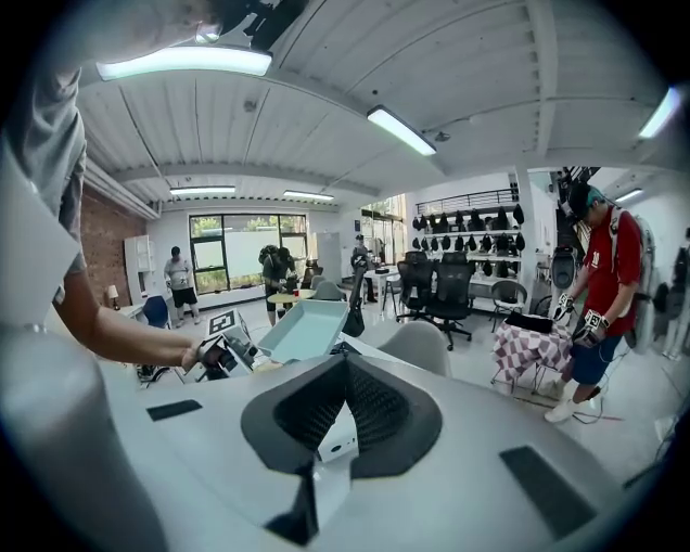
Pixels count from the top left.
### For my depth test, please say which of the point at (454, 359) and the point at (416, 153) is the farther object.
The point at (416, 153).

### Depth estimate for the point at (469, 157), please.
7.4 feet.

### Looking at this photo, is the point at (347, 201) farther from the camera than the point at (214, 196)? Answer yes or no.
Yes.

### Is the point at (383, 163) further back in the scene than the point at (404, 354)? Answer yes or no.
Yes.

